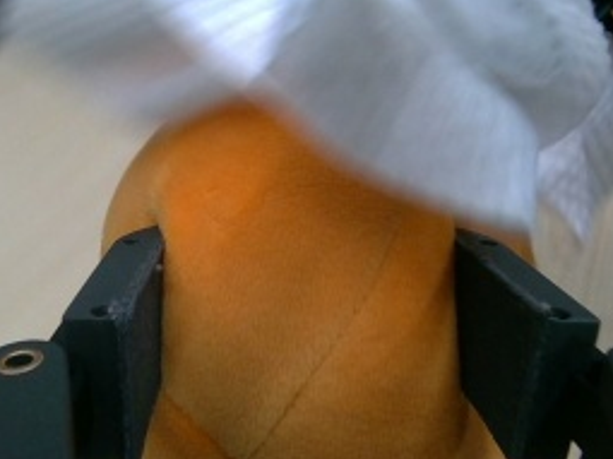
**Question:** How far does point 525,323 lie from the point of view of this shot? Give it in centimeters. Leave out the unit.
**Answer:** 7.5

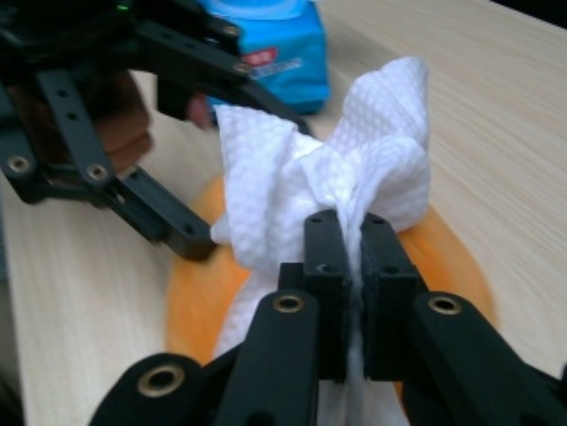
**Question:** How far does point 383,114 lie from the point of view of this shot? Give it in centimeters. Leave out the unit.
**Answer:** 11.1

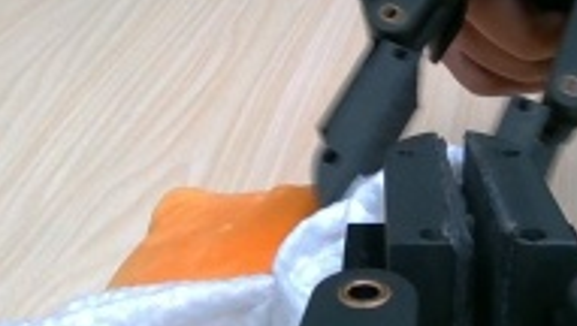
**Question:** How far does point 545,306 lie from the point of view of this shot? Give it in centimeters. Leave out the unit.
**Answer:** 7.4

